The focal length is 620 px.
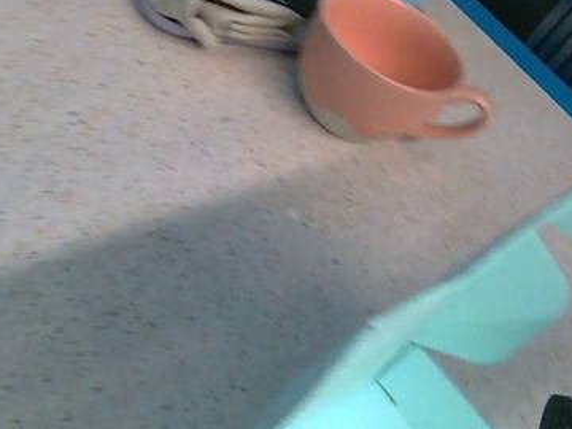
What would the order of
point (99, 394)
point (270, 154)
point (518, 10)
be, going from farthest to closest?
point (518, 10)
point (270, 154)
point (99, 394)

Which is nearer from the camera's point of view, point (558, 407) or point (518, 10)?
point (558, 407)

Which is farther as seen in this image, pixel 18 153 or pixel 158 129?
pixel 158 129

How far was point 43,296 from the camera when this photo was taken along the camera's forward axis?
303 millimetres

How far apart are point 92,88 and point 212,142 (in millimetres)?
88

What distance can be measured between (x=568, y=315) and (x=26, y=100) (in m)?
0.401

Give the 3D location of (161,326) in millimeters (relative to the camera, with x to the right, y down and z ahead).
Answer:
(-66, 58, 321)

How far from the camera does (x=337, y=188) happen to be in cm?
44.4

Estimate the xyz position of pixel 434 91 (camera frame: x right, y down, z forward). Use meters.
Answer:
(0.107, -0.090, 0.460)

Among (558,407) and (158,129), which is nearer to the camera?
(558,407)

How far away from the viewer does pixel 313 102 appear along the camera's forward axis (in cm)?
45.7

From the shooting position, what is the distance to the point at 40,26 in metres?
0.418

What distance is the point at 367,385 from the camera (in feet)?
1.133

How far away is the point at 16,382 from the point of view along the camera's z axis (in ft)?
0.893

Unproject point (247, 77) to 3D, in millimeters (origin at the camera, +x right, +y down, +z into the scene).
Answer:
(-31, -107, 478)

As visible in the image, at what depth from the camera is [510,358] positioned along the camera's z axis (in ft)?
1.351

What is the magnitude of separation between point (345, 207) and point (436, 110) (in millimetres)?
94

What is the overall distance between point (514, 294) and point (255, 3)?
0.977 ft

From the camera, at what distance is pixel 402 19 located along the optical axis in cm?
48.7

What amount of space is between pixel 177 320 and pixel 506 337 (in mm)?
160

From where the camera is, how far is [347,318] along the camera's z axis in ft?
1.236

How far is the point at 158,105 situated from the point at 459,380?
26.1 cm

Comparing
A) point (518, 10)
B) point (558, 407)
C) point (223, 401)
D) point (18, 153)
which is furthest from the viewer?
point (518, 10)
